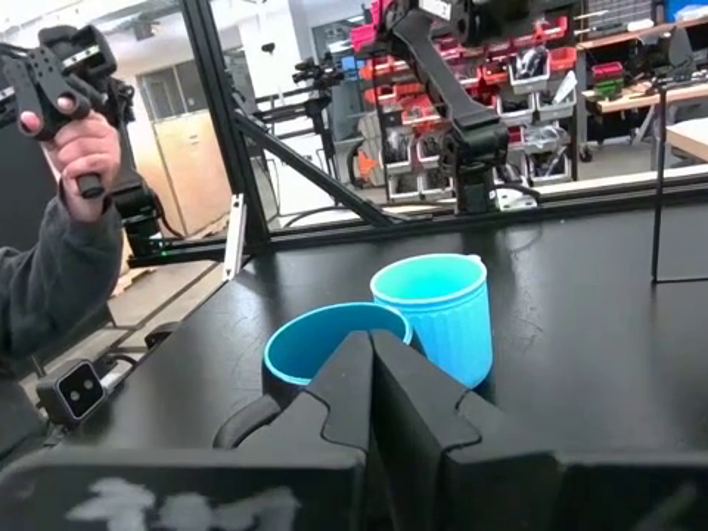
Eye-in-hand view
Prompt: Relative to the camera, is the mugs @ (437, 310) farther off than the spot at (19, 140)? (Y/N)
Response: N

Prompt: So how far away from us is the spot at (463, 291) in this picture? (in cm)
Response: 34.1cm

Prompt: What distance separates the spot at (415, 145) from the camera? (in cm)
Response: 246.6cm

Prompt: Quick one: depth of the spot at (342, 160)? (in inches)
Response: 140.2in

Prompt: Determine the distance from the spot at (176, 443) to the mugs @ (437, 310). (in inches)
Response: 9.5in

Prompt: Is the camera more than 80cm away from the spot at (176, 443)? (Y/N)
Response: N

